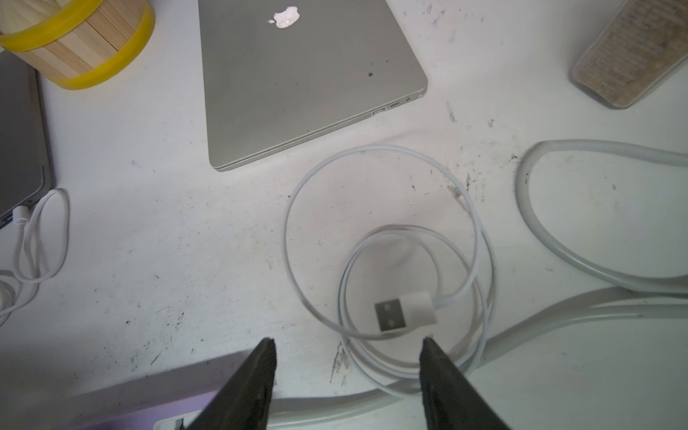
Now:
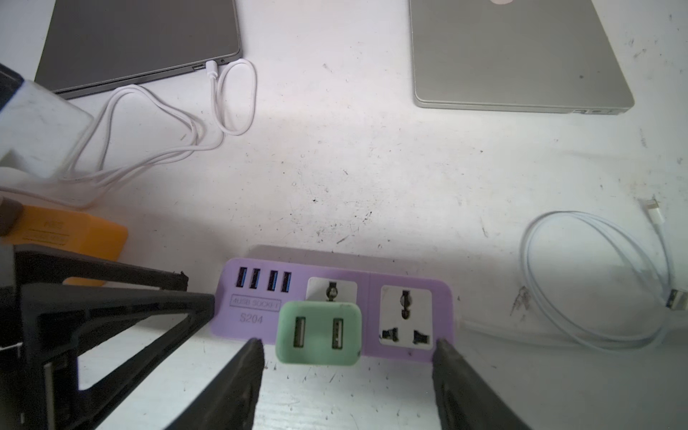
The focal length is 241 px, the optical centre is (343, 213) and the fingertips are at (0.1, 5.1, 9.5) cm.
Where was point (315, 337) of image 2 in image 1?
out of view
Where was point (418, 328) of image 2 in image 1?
out of view
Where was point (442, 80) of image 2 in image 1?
[236, 136]
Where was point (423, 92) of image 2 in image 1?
[216, 158]
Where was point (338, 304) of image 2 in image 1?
out of view
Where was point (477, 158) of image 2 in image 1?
[285, 206]
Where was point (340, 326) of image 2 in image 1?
out of view
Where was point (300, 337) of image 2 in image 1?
out of view
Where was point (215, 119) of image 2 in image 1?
[21, 271]
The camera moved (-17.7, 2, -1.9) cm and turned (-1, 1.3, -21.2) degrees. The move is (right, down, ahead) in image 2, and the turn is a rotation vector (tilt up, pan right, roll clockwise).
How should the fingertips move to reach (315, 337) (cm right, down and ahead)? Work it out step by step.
Same point in image 1: out of view, so can't triangulate
Estimated depth ≈ 11.5 cm
Right of the camera ≈ -1.3 cm
Down from the camera ≈ 5.5 cm
Offset = (right, down, depth) − fingertips = (-1.3, 5.5, 11.5) − (0.1, 5.1, 9.5) = (-1.4, 0.4, 2.0) cm
Would closing now pinch that exact spot? no
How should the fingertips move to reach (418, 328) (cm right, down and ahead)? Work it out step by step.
Same point in image 1: out of view, so can't triangulate
Estimated depth ≈ 15.4 cm
Right of the camera ≈ 4.8 cm
Down from the camera ≈ 6.9 cm
Offset = (right, down, depth) − fingertips = (4.8, 6.9, 15.4) − (0.1, 5.1, 9.5) = (4.7, 1.8, 5.9) cm
Would closing now pinch that exact spot? no
